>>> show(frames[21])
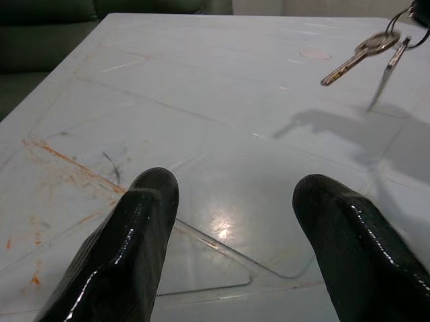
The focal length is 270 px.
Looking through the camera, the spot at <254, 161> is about 20.3 centimeters away.
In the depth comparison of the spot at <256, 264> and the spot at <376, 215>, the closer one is the spot at <376, 215>.
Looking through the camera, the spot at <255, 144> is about 22.0 centimeters away.
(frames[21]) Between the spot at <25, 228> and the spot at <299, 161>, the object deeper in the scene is the spot at <299, 161>.
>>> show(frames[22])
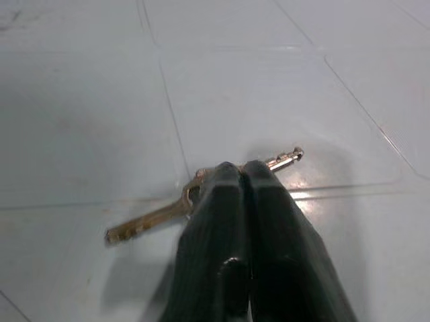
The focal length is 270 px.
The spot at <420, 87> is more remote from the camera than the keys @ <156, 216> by 6.7 centimeters.
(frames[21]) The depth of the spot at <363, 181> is 18.6 centimeters.
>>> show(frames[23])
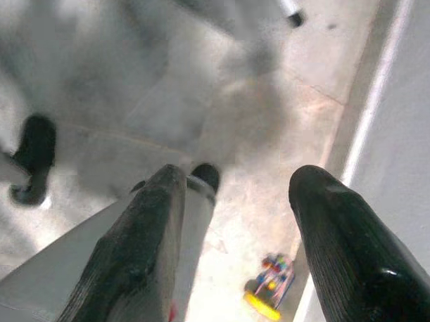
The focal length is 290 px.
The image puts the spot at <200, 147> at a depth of 63.4 centimeters.
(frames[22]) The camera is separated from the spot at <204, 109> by 14.6 centimeters.
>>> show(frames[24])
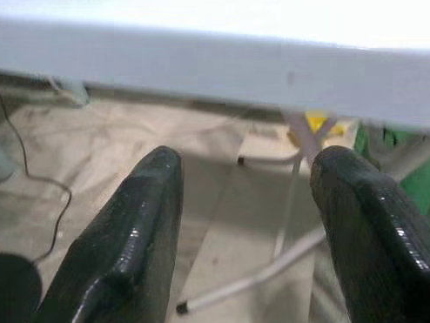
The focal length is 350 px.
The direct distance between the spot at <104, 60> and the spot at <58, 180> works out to 106.9 centimeters.
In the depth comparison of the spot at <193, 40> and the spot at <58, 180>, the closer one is the spot at <193, 40>.
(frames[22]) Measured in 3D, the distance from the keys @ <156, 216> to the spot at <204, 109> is 6.5 centimeters.
